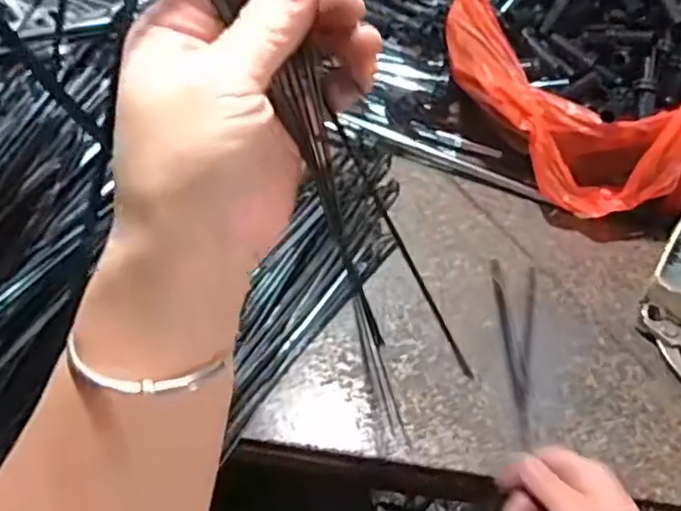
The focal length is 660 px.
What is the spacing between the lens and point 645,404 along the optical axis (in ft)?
1.54

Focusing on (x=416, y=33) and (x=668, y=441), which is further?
(x=416, y=33)

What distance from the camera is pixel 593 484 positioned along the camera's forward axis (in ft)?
1.28

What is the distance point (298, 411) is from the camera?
0.48 m

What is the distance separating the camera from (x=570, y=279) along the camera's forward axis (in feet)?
1.75

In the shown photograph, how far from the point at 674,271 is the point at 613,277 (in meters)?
0.05

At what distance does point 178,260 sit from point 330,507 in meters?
0.43

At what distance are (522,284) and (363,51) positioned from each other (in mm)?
339

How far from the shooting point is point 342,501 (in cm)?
61.2

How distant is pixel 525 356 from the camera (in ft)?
1.63

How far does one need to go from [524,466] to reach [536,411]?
6.5 cm

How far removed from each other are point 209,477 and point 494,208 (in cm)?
37.1

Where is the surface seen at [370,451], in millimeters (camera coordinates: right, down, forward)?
(24, 138, 465)

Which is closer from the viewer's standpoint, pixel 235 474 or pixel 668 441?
pixel 668 441

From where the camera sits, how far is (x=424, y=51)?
1.949ft

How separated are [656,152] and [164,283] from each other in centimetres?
41.3

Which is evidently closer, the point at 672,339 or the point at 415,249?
the point at 672,339

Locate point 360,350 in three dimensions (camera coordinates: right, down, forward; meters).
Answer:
(0.019, 0.073, 0.508)

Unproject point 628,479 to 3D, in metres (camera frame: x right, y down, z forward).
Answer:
(0.205, 0.159, 0.440)

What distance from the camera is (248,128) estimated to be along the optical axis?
0.22 meters

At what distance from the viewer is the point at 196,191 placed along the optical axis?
0.720ft
